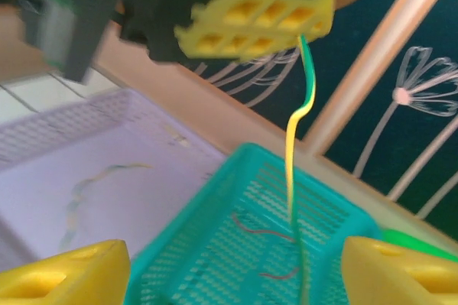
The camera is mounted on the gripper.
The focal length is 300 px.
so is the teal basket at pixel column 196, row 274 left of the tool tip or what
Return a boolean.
True

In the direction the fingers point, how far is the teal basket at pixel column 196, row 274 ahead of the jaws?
About 8.9 in

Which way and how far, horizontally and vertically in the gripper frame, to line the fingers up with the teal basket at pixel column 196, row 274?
Left: 1.8 in, down: 11.0 in

